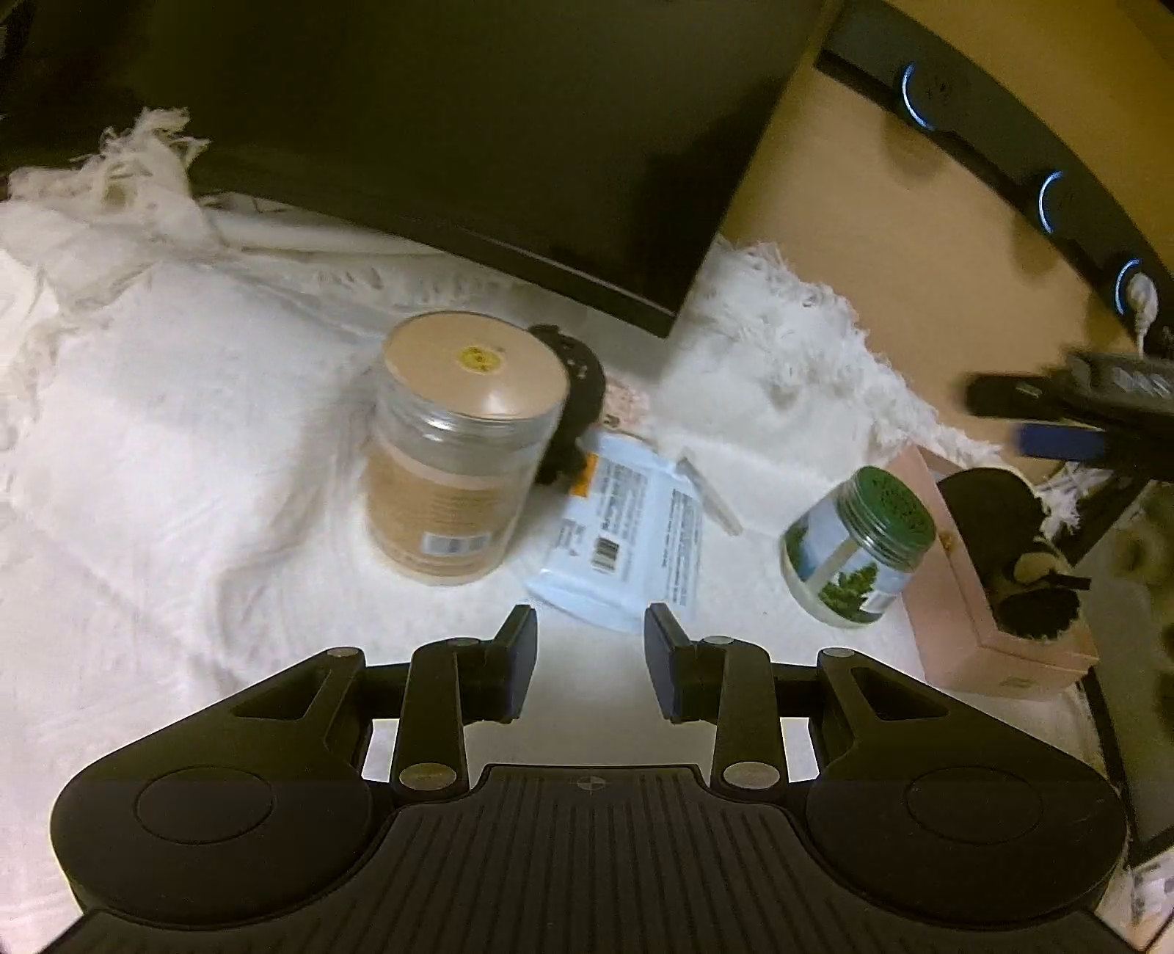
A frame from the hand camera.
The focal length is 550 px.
Q1. Reading the picture as a north-up map, is the dark screen further north than the black-and-white plush?
A1. yes

Q2. Putting the green-lidded jar near column 859, row 551 into the spot the dark screen currently occupies means moving it which way in the image, right or left?
A2. left

Q3. If you tore the picture into two strips with a vertical tear separating the black-and-white plush from the dark screen, which strip would the black-and-white plush be on, the right or left strip?
A3. right

Q4. Which way could the black-and-white plush slide in the image and risk hitting the tan-lidded jar near column 456, row 456, left or right?
A4. left

Q5. Suppose a depth-based mist overlay is applied to the picture. Which of the black-and-white plush or the tan-lidded jar near column 456, row 456 would be hidden less by the mist?
A5. the tan-lidded jar

